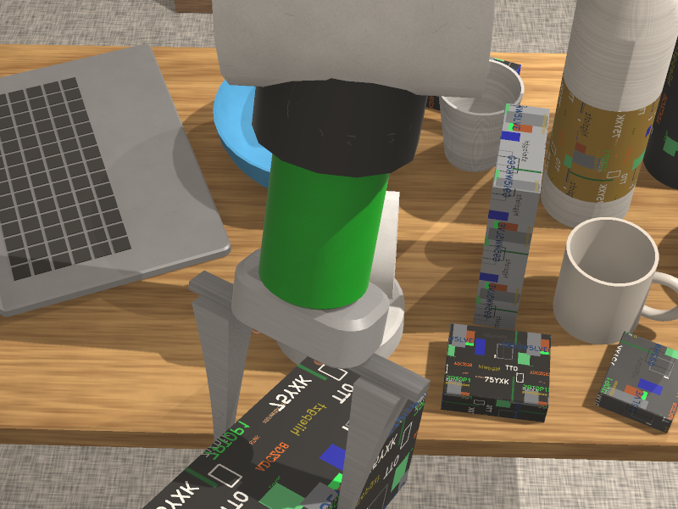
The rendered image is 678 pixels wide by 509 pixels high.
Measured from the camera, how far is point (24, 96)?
47.00 inches

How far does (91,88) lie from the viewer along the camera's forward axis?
1.202 meters

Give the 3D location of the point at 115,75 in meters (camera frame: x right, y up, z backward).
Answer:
(-0.244, 0.195, -1.216)

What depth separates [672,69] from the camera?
1040 millimetres

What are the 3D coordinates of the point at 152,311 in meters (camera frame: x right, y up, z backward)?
(-0.172, -0.053, -1.020)

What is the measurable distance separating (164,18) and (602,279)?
1.813 m

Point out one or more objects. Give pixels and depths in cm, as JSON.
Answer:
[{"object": "laptop", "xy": [97, 181], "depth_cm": 111.0}, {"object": "mug", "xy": [612, 262], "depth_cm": 101.9}, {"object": "box", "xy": [641, 383], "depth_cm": 94.2}]

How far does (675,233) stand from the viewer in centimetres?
107.8

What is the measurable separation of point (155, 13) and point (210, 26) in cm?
14.3

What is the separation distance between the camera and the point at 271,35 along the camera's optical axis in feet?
1.283

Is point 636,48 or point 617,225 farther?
point 617,225

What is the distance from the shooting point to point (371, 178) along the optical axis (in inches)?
17.67

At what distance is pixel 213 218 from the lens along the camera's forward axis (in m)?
1.079

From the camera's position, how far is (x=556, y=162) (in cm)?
104.7

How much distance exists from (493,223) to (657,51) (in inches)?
7.80

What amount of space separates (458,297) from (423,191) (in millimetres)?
138

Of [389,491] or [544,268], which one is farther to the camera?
[544,268]
